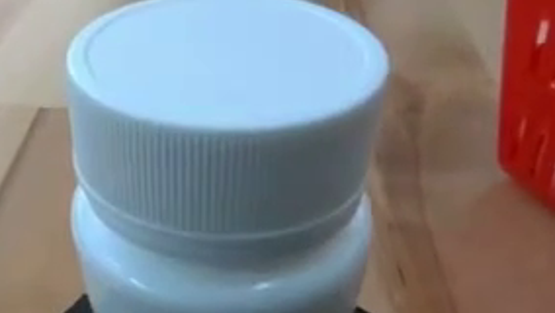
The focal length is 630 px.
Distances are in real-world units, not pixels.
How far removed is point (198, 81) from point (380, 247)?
0.323 feet

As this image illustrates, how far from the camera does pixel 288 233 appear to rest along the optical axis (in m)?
0.064

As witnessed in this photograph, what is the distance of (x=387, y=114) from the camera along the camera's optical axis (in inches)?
7.99

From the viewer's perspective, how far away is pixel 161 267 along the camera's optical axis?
0.065 m

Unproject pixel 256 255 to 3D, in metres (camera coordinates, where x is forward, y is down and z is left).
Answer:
(0.064, 0.010, 0.002)

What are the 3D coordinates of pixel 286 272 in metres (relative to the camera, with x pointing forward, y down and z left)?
(0.067, 0.012, -0.001)

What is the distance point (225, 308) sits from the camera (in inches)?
2.58

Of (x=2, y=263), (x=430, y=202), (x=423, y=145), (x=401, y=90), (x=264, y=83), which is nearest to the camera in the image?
(x=264, y=83)

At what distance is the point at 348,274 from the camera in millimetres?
73

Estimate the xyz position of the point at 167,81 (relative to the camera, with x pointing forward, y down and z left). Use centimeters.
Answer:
(6.2, -0.7, 1.1)

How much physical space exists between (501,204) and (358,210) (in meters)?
0.103

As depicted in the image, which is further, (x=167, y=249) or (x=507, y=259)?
(x=507, y=259)

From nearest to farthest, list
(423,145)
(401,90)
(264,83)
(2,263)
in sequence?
(264,83) < (2,263) < (423,145) < (401,90)

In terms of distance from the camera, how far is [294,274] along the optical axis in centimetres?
6.8

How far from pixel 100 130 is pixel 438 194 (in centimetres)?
12.6

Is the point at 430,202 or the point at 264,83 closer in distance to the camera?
the point at 264,83

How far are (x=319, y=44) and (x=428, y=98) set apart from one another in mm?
148

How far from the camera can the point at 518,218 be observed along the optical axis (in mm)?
165

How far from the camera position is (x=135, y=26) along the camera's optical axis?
7.2 centimetres

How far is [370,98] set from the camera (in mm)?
63

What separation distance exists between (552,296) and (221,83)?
0.109 metres

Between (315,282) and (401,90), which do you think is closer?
(315,282)

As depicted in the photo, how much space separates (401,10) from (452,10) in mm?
20
